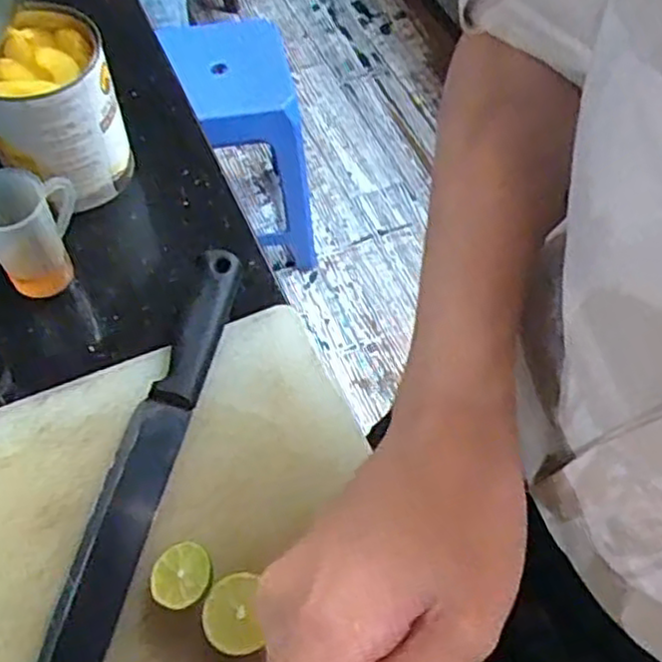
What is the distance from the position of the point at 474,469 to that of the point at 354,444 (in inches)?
9.40

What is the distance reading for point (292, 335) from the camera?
49.2cm

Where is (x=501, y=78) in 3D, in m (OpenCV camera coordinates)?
(0.072, -0.106, 0.301)

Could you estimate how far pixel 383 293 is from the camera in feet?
5.11

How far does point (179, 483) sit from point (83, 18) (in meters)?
0.34

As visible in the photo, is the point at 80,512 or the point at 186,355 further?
the point at 186,355

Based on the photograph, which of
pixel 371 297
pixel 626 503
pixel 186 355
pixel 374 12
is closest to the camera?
pixel 626 503

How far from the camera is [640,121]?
199mm

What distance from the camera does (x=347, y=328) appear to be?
150.8 cm

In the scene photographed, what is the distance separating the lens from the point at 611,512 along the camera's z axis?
0.23 m

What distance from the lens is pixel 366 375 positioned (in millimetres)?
1448

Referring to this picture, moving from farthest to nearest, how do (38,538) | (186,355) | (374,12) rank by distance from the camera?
(374,12)
(186,355)
(38,538)

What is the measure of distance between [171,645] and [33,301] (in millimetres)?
269

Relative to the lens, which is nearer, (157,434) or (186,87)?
(157,434)

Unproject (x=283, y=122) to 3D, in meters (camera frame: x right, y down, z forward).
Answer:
(-0.087, -0.383, 1.311)

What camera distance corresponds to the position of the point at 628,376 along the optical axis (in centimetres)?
21.6

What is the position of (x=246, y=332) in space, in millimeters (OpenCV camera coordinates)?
(-59, 1, 495)

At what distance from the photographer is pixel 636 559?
0.751 ft

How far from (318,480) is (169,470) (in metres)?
0.09

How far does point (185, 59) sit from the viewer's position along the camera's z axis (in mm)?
1227

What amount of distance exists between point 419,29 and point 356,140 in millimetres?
472

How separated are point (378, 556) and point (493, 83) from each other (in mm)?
206

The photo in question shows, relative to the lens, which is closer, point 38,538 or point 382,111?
point 38,538
